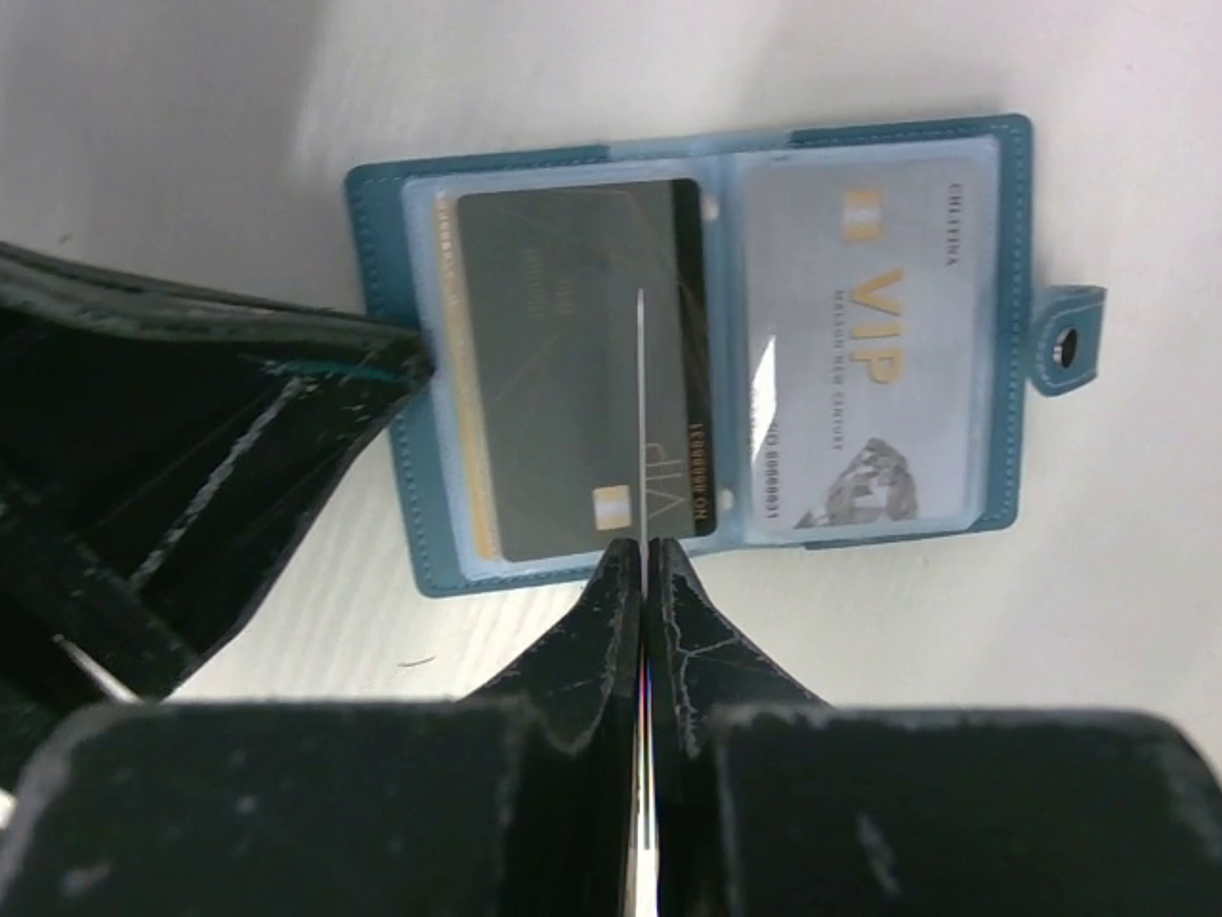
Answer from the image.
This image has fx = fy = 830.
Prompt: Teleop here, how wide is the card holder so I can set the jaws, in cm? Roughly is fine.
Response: Approximately 10 centimetres.

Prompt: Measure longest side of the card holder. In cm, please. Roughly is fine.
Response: Somewhere around 17 centimetres.

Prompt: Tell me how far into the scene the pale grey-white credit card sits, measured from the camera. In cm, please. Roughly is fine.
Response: 20 centimetres, roughly.

